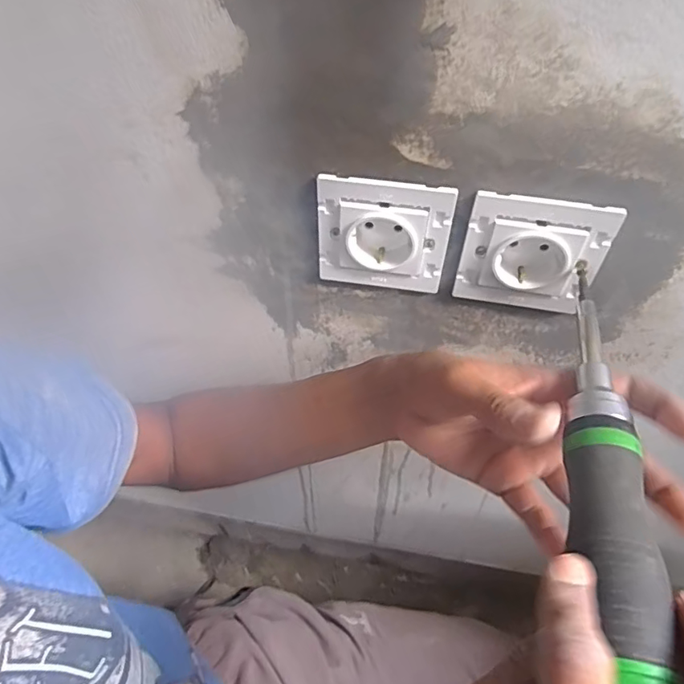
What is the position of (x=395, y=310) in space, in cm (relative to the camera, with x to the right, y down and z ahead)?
(4.0, -2.4, 38.6)

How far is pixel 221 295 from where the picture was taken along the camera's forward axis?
407mm

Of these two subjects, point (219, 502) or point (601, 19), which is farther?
point (219, 502)

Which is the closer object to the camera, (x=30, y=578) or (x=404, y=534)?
(x=30, y=578)

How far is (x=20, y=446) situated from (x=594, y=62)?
32.8 cm

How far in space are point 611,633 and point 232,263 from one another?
0.31 m

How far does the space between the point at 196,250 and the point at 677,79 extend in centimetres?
29.8

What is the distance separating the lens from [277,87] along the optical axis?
277 mm

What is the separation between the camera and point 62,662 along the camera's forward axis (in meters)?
0.28

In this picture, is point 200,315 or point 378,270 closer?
point 378,270

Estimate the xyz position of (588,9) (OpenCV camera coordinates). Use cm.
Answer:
(10.7, -14.4, 22.6)

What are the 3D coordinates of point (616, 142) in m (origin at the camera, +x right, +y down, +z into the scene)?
(0.141, -0.102, 0.266)

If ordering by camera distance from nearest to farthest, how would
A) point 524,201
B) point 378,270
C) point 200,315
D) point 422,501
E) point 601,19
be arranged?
point 601,19, point 524,201, point 378,270, point 200,315, point 422,501

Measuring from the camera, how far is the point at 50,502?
0.28 metres

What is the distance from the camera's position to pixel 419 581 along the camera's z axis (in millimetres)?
796

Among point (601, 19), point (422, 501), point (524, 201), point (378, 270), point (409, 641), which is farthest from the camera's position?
point (422, 501)

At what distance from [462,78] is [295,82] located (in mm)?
86

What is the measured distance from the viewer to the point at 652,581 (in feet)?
0.61

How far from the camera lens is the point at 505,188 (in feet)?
0.97

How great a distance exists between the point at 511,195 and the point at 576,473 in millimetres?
159

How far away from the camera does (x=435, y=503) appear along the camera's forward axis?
2.050ft

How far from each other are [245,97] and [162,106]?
5.1cm

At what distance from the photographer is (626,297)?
34.1 cm
